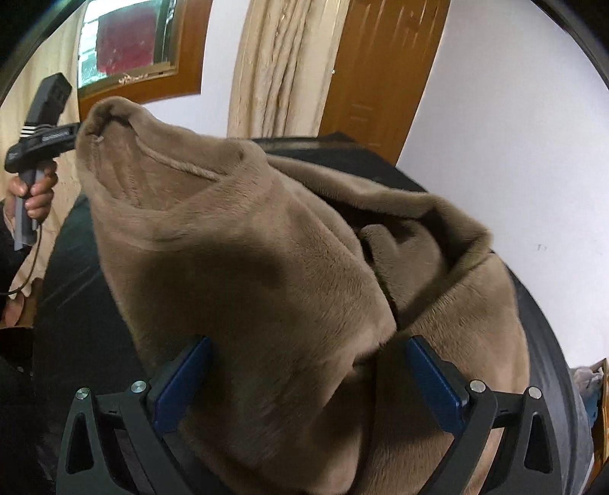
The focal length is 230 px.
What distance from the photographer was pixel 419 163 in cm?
134.7

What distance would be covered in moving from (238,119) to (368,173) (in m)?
0.695

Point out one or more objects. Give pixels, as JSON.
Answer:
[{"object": "brown fleece garment", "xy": [305, 267]}, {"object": "window", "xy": [125, 42]}]

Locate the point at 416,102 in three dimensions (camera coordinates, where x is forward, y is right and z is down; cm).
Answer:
(112.9, 69.6, -107.5)

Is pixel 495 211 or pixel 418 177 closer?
pixel 495 211

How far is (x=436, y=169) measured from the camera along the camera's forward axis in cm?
126.9

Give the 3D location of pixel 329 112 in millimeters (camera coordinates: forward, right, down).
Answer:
(994, 97, -784)

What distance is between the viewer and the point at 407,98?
3.531ft

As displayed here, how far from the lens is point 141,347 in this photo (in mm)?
86

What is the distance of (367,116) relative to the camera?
1102mm

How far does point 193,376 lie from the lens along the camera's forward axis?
7.8 cm

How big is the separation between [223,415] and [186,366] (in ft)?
0.096

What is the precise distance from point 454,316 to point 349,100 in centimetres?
125.8

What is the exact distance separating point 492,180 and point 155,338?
5.037 ft

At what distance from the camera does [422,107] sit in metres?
1.130

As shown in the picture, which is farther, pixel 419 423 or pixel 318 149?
pixel 318 149

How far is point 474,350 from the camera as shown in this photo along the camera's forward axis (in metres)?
0.089

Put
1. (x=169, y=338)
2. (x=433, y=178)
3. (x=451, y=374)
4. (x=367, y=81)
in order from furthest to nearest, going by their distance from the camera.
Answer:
(x=433, y=178) → (x=367, y=81) → (x=169, y=338) → (x=451, y=374)
